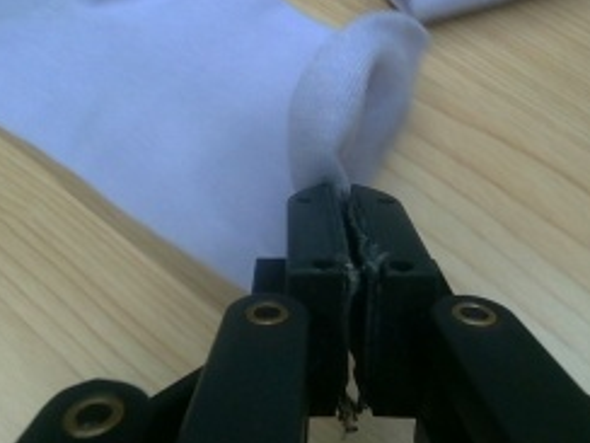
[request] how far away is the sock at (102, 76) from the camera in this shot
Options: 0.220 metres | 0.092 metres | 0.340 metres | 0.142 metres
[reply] 0.142 metres
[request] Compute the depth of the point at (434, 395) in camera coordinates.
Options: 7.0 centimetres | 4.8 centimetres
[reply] 7.0 centimetres
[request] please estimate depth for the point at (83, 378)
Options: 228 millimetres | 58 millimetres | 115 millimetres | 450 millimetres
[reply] 115 millimetres
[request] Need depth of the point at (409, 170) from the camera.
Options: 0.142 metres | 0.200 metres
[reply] 0.142 metres
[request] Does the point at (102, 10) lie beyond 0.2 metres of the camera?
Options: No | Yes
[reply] No
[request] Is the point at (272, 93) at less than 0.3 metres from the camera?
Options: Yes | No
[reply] Yes
